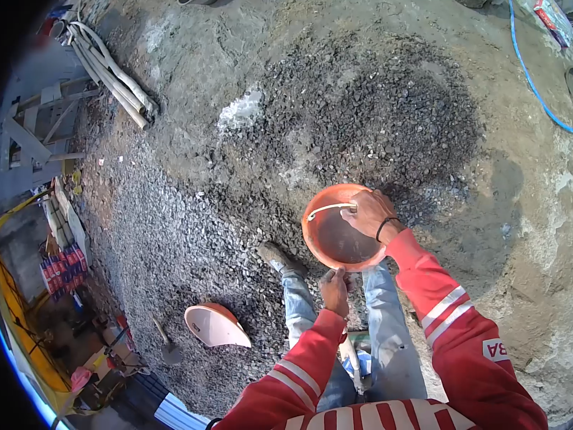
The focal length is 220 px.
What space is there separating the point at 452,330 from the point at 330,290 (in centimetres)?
29.1

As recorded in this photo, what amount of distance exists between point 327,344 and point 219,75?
1.28 meters

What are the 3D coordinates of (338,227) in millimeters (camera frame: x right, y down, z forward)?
(181, 44, 752)

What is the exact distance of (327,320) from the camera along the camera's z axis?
42.2 centimetres

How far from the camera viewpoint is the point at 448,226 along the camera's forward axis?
35.72 inches

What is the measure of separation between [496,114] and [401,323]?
115.1 cm

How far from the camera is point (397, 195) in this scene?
849 millimetres

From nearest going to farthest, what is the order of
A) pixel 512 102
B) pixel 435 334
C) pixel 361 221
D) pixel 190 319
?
pixel 435 334, pixel 361 221, pixel 512 102, pixel 190 319

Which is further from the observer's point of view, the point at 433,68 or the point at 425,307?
the point at 433,68

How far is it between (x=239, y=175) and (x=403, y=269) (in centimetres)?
100.9

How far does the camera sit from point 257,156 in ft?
3.56

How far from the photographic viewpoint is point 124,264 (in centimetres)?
178.8

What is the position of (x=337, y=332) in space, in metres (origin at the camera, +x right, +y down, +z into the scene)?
(0.103, 0.254, 0.415)

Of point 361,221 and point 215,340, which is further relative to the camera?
point 215,340

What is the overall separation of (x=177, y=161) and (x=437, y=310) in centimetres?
145.6

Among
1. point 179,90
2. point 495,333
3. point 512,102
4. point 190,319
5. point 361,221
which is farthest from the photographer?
point 190,319

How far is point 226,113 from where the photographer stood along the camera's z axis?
3.521ft

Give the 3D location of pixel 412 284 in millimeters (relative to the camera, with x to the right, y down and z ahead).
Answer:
(199, 112, 299)

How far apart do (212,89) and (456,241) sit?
1.60 meters

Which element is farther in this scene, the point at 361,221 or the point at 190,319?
the point at 190,319

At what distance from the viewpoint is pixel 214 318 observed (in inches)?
53.33

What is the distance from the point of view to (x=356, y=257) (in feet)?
2.31

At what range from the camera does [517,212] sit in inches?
27.22
